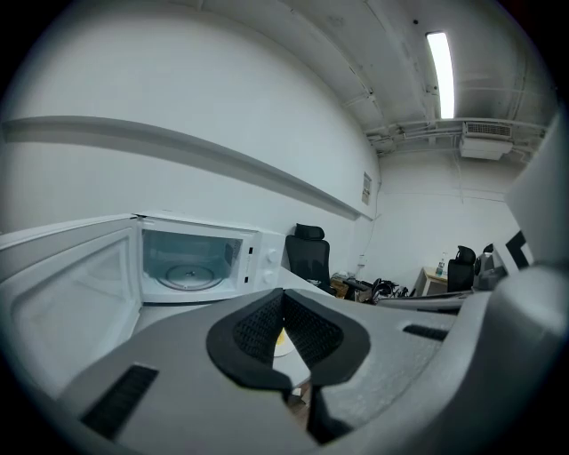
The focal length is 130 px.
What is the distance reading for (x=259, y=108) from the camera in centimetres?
86.6

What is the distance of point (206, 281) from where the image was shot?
40.1 centimetres

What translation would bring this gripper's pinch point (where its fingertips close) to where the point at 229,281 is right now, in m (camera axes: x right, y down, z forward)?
(-0.204, 0.148, 0.334)

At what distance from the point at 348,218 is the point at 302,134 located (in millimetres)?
1517

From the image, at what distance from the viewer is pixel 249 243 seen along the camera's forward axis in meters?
0.410

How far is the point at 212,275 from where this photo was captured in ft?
1.494

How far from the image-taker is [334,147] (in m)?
1.492

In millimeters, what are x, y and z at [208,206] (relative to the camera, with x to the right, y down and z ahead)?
(-558, -140, 911)

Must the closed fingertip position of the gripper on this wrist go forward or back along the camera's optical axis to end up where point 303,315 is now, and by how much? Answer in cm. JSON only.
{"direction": "back", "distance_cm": 3.0}

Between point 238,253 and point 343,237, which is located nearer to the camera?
point 238,253

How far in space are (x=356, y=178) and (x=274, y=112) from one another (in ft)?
5.246

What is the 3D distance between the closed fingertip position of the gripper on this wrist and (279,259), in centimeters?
34.6

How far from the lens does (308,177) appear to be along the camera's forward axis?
4.161 feet

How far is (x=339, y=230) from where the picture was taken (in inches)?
78.60

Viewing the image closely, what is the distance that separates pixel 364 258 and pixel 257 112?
3.001 m

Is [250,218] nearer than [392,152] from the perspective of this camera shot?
Yes

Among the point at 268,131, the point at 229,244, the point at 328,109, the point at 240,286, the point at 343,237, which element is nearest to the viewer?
the point at 240,286

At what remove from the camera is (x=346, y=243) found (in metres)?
2.186

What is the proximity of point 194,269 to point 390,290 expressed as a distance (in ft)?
7.520

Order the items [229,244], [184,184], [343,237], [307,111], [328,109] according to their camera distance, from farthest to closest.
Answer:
[343,237]
[328,109]
[307,111]
[184,184]
[229,244]

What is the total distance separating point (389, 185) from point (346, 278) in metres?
2.253

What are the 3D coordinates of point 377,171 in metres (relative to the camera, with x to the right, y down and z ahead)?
(2.085, -1.203, 2.539)

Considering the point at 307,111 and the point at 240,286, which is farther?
the point at 307,111

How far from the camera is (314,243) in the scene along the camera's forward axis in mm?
1371

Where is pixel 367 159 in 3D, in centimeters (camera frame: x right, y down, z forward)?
(159.7, -126.9, 218.1)

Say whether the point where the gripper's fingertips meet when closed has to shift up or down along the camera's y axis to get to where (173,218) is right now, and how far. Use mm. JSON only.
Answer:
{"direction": "up", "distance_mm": 71}

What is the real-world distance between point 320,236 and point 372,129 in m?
2.307
